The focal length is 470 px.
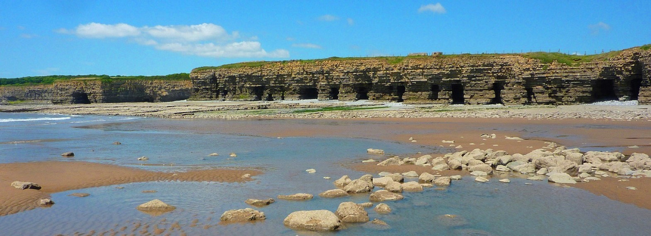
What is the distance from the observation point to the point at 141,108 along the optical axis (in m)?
48.6

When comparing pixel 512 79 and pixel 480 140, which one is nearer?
pixel 480 140

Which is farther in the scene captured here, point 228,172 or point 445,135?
point 445,135

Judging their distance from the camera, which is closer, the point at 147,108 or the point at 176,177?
the point at 176,177

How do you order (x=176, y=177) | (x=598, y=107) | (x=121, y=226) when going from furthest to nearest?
(x=598, y=107) → (x=176, y=177) → (x=121, y=226)

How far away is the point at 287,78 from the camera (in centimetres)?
5538

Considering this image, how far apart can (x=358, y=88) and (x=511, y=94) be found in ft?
53.8

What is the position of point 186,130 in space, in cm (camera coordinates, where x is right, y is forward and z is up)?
(-774, 2597, -72)

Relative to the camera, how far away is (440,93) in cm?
4575

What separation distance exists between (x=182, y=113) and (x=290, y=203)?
35.6 meters

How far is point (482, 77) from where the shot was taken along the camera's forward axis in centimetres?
4328

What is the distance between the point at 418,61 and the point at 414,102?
449 centimetres

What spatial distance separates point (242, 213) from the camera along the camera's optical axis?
7668 millimetres

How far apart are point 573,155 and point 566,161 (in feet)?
2.49

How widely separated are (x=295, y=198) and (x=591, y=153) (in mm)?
8478

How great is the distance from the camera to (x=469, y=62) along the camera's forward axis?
145 ft

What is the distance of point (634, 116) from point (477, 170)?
20.5 m

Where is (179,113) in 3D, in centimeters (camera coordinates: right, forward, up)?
(-1298, 4147, 36)

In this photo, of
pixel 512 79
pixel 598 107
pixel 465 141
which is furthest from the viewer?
pixel 512 79

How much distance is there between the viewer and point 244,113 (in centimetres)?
4169

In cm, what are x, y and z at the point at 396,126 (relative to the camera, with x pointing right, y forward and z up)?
(403, 2641, -47)

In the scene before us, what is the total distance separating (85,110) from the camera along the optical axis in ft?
162

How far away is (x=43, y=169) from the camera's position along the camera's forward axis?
41.1 feet
